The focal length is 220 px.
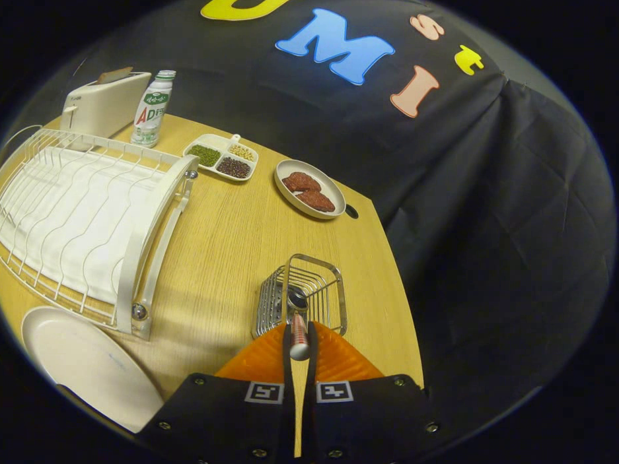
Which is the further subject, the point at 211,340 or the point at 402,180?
the point at 402,180

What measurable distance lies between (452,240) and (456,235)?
0.03 metres

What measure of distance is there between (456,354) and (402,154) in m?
0.95

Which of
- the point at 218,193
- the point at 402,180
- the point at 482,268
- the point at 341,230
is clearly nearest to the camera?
the point at 218,193

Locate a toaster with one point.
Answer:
[104,104]

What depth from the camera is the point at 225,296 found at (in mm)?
235

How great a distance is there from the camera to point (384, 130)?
2.343 feet

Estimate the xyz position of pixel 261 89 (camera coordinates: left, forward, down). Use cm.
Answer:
(14.9, 54.0, -53.3)

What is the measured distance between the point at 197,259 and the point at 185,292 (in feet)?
0.17

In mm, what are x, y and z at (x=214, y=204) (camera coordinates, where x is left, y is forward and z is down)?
(153, 323, -53)

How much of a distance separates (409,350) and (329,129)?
792 mm

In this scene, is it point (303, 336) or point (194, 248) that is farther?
point (194, 248)

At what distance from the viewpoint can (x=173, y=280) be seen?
0.21 m

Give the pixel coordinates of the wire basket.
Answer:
[331, 274]

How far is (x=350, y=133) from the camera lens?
28.11 inches

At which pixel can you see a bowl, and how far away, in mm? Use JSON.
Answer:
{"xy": [310, 189], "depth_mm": 508}

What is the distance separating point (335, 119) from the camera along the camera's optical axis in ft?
2.19

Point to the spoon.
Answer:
(298, 310)

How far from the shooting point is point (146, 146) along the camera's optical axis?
11.36 inches

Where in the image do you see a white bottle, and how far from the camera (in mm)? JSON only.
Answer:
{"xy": [152, 109], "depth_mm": 231}

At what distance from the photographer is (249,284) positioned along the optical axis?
0.27 metres

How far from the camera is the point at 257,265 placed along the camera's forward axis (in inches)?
11.62

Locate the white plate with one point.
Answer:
(87,368)
